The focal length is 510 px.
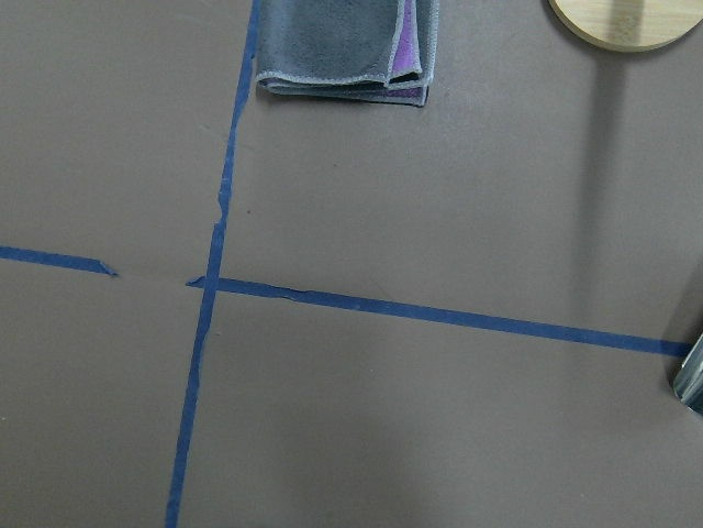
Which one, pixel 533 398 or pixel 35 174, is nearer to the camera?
pixel 533 398

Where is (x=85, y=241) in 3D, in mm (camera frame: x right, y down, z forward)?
(-208, -16, 395)

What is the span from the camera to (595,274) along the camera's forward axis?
0.367 meters

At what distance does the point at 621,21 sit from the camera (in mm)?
371

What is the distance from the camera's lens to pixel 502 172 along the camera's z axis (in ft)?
1.235

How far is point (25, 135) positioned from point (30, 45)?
2.94 inches

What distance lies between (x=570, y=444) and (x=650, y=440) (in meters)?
0.056

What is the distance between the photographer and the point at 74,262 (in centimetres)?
39.4

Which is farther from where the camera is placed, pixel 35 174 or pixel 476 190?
pixel 35 174

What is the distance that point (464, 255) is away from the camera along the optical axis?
0.374 metres

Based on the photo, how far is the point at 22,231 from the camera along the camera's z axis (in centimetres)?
39.9

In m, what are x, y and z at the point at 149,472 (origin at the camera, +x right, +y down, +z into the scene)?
(-0.152, 0.157, 0.379)

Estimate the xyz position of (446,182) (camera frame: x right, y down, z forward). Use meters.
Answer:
(0.070, -0.060, 0.379)

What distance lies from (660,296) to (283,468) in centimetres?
29.9

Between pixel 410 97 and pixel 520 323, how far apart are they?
0.611 feet

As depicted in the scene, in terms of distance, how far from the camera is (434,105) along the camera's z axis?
383mm

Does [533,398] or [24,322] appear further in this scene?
[24,322]

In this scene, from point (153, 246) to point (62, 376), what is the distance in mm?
121

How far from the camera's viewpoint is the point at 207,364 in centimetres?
38.2

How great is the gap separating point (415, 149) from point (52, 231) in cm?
29.0

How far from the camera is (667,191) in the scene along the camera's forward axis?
1.205ft
